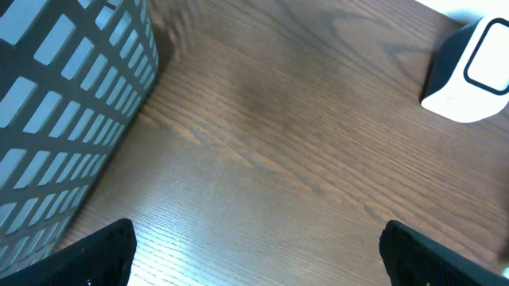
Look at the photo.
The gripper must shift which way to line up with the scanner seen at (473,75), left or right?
right
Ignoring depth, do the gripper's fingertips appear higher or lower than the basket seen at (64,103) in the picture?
lower
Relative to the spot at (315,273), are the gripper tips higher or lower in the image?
higher
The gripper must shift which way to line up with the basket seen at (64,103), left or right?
left
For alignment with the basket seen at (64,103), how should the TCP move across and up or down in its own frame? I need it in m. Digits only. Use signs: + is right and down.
(-0.116, -0.026)
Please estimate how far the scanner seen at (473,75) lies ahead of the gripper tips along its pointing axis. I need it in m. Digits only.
0.262
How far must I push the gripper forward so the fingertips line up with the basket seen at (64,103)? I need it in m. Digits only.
0.079
